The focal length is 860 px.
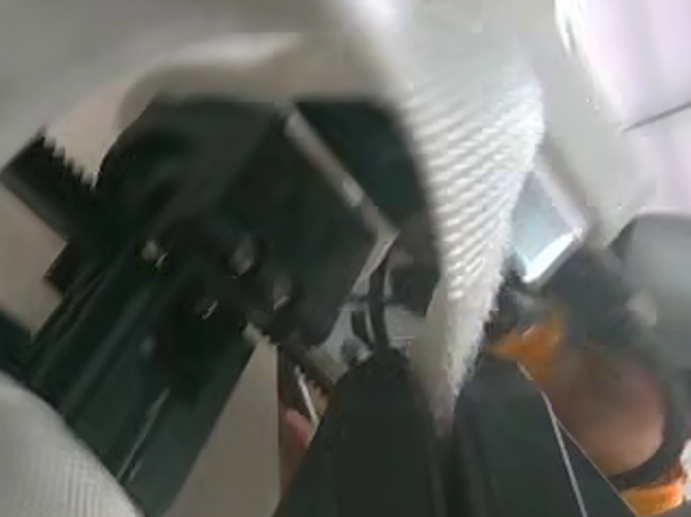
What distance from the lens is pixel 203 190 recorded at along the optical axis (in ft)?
0.495

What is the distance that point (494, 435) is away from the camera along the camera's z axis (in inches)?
2.73

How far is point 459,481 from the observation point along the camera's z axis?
0.221ft

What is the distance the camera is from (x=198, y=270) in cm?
15.3

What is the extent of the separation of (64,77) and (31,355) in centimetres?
8.1

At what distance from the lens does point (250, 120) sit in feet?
0.520

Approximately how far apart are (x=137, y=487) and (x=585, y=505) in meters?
0.104

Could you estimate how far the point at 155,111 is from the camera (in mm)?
173

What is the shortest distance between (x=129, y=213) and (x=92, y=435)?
0.164 feet

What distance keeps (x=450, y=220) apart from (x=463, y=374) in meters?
0.014

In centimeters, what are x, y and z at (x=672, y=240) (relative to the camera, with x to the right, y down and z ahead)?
(14.6, -0.8, 38.4)

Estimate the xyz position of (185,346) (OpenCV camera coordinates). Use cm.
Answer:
(-2.9, 1.6, 15.7)

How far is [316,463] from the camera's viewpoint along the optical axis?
0.069 m

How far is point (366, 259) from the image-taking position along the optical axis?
0.177 metres

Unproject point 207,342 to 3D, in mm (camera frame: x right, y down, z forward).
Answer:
(-26, 16, 161)

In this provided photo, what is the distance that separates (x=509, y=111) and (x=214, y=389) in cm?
10.1

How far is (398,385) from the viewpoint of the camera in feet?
0.252

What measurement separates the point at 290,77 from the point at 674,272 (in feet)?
0.903
